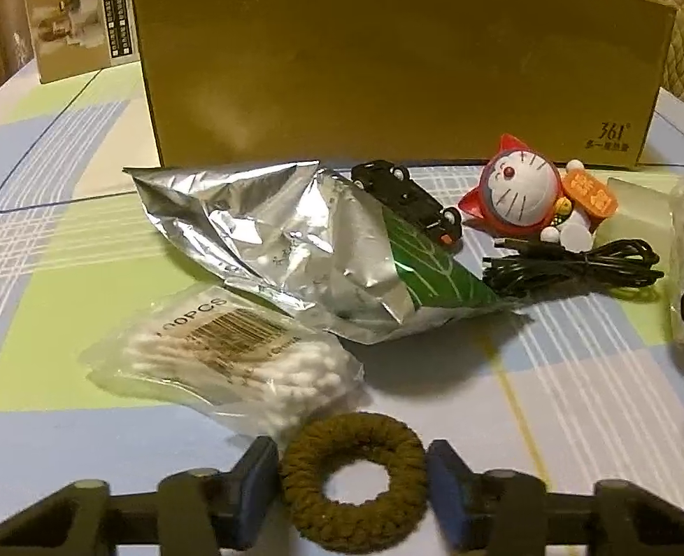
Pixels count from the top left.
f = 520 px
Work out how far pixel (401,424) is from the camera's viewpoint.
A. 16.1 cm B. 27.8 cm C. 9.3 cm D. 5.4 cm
A.

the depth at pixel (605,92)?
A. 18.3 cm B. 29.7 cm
B.

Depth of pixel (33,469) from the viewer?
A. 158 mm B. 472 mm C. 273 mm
A.

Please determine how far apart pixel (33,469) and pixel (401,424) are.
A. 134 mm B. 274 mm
A.

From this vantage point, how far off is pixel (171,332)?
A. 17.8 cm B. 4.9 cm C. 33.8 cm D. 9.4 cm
A.

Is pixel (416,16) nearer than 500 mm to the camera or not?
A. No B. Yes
B.

